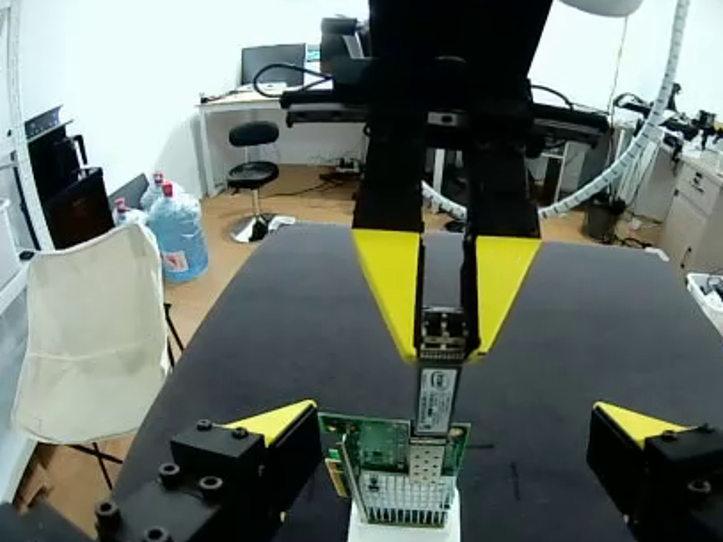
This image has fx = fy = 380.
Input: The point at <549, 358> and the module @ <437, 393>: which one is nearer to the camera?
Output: The module @ <437, 393> is closer to the camera.
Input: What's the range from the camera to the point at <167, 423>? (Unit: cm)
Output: Estimated at 30.8 cm.
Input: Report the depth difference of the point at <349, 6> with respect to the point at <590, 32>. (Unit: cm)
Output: It's 44.4 cm deeper.
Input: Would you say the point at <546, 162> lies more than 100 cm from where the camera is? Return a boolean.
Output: True
